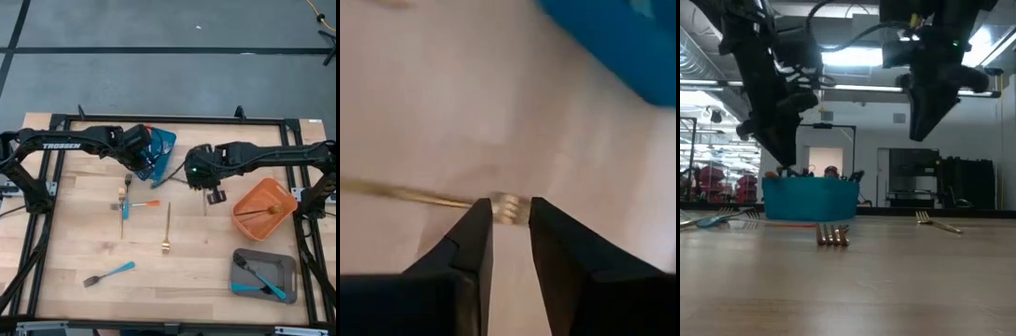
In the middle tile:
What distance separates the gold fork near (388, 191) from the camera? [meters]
Approx. 0.213 m.

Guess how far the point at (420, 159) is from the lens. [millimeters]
Approx. 219 mm.

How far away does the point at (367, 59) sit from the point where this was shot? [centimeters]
Approx. 19.5 cm.

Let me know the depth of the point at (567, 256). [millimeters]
Approx. 73 mm.

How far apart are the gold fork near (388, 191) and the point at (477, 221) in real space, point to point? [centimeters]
Approx. 14.9 cm.

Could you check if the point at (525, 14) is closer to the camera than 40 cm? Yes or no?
Yes.

